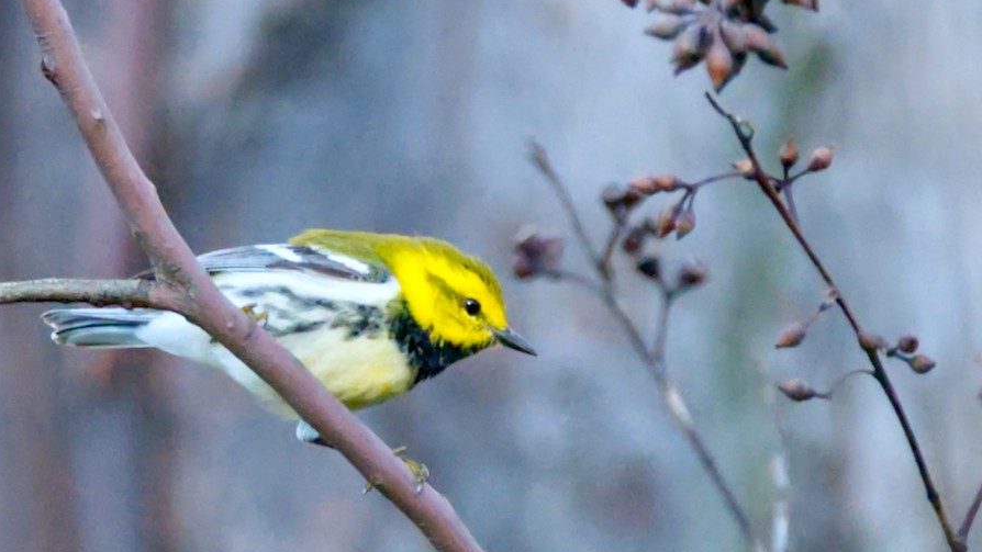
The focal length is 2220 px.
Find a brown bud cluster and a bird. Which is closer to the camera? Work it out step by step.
Brown bud cluster: at (726, 2), depth ≈ 45.1 cm
Bird: at (328, 313), depth ≈ 58.2 cm
Depths: 45.1 < 58.2
Closer to the camera: brown bud cluster
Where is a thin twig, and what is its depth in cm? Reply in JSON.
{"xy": [640, 344], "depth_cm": 51.1}
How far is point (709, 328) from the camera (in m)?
0.742
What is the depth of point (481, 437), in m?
0.759
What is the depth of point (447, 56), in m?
0.765
